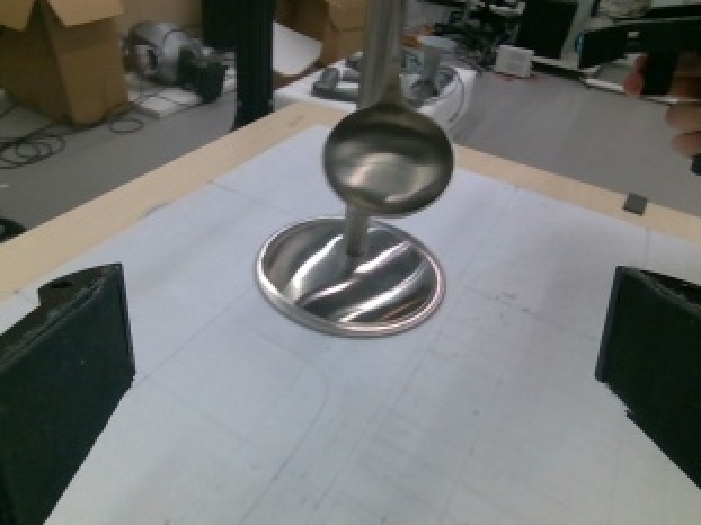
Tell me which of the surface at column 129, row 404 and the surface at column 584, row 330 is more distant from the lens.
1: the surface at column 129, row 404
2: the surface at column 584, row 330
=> 2
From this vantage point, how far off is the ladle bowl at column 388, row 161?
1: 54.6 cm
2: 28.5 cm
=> 2
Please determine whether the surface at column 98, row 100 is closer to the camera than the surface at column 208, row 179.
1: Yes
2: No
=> 2
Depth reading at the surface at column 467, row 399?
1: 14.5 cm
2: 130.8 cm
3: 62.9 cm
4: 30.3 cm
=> 4
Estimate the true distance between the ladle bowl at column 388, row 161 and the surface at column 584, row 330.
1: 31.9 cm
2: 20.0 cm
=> 2
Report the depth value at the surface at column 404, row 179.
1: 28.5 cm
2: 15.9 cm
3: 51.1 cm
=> 1
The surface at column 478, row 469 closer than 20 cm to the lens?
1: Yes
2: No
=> 2
